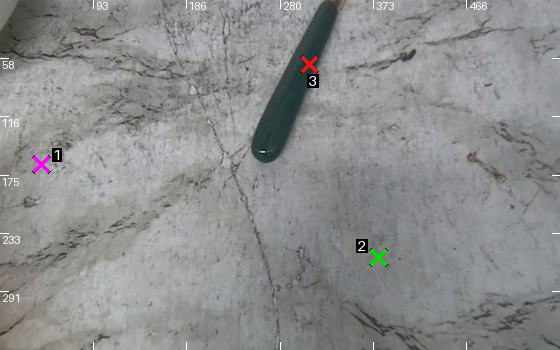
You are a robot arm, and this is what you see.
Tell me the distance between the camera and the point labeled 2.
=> 0.172 m.
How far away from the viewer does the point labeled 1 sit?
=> 0.206 m.
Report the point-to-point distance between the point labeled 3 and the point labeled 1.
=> 0.142 m.
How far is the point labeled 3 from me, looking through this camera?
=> 0.202 m.
